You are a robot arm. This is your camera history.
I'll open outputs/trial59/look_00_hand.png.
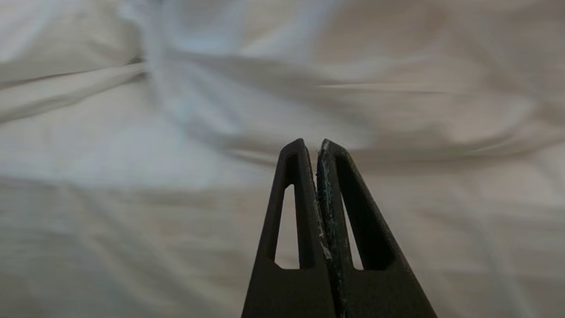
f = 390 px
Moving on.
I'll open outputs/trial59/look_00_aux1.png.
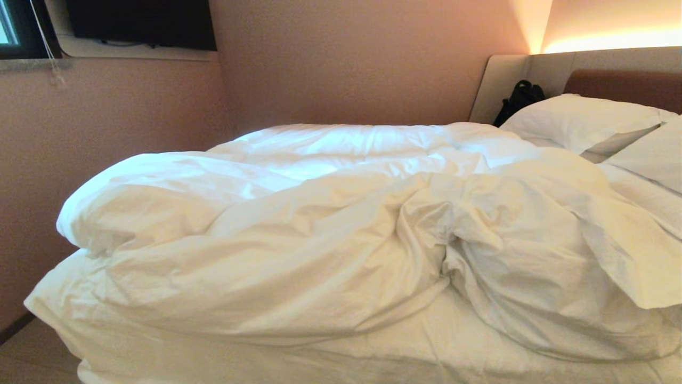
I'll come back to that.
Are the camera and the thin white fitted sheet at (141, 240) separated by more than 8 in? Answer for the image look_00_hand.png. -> yes
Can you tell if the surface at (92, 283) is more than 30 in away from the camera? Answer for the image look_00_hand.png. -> no
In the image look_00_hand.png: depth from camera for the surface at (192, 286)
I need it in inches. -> 14.2
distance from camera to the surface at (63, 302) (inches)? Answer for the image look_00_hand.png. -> 16.2
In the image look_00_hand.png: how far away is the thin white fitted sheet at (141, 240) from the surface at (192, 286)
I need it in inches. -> 2.5
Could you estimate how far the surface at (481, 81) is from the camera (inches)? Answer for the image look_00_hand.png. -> 10.8
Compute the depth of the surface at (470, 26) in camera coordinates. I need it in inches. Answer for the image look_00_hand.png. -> 10.2
